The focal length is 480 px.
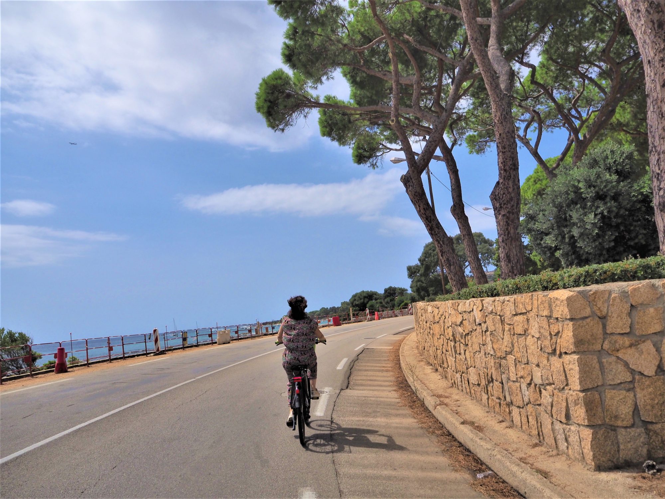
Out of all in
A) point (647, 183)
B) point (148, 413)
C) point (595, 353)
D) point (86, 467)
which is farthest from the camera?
point (647, 183)

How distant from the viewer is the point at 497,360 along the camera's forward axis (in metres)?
6.18

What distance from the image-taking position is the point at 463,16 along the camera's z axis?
1221cm

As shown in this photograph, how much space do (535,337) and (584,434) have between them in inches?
39.4

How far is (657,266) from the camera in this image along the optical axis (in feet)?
15.7

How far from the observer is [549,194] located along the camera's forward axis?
1130cm

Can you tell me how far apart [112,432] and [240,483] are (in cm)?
318

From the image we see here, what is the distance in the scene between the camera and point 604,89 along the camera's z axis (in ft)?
61.9

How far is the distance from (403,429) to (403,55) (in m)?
15.7

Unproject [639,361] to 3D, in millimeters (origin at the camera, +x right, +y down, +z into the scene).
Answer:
(2691, 982, 4238)

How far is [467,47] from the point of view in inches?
721

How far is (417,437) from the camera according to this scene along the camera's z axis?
6297 mm

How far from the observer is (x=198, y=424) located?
7.13 m

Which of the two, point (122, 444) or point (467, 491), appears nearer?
point (467, 491)

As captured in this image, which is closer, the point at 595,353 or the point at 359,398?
the point at 595,353

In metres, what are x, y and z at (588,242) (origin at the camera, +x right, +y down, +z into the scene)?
(5.43, -0.14, 10.28)

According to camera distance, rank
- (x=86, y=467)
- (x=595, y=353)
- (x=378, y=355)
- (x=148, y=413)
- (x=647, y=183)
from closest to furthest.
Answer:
(x=595, y=353), (x=86, y=467), (x=148, y=413), (x=647, y=183), (x=378, y=355)

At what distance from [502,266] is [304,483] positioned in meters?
7.76

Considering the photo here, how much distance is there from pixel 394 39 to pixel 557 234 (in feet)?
28.4

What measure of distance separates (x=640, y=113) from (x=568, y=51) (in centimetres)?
403

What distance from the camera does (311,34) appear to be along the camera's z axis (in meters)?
16.6

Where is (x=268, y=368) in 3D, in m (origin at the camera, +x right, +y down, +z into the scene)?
(-1.86, 3.44, 14.04)
